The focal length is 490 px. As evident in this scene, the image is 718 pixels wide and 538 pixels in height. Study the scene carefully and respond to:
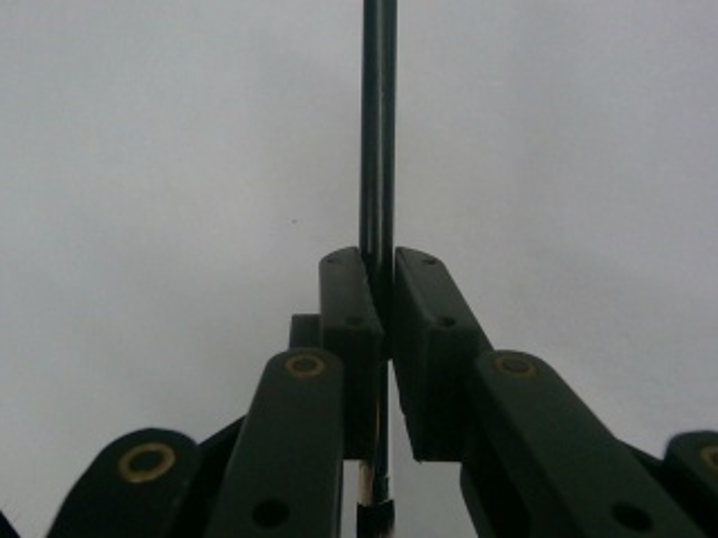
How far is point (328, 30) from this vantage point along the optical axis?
0.187 m

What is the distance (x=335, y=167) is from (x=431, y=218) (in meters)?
0.040

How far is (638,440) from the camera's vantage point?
0.492 ft

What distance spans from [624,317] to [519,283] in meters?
0.033

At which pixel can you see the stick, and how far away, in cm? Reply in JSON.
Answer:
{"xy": [378, 135], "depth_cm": 9.1}

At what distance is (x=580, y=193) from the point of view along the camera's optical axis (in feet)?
0.537

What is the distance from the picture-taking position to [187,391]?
0.564 ft

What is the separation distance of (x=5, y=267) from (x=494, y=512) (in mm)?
207

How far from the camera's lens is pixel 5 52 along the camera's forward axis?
208 mm

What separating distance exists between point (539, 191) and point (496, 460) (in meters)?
0.119

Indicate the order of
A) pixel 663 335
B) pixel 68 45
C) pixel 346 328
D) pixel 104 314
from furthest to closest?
pixel 68 45, pixel 104 314, pixel 663 335, pixel 346 328

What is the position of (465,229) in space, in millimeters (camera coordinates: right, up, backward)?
(36, 13, -167)

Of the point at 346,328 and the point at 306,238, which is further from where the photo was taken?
the point at 306,238

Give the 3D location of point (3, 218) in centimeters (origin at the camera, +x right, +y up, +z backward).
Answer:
(-14.8, 2.1, -19.4)

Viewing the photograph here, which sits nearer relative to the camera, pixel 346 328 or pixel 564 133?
pixel 346 328

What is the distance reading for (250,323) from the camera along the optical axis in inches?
6.79

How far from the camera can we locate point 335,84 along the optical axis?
0.183 meters

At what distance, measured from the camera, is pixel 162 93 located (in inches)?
7.62
